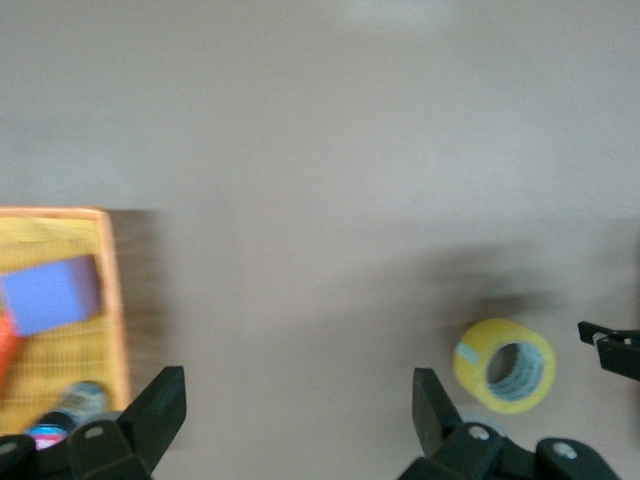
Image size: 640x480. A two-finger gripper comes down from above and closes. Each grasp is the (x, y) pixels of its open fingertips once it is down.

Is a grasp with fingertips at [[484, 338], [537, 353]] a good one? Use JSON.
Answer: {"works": false, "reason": "too_narrow"}

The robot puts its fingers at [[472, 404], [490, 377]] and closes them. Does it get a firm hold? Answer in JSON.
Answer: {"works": true}

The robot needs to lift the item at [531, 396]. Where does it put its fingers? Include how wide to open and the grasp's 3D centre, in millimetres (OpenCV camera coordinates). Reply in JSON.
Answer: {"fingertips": [[494, 372], [527, 319]], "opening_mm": 80, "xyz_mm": [241, 131, 495]}

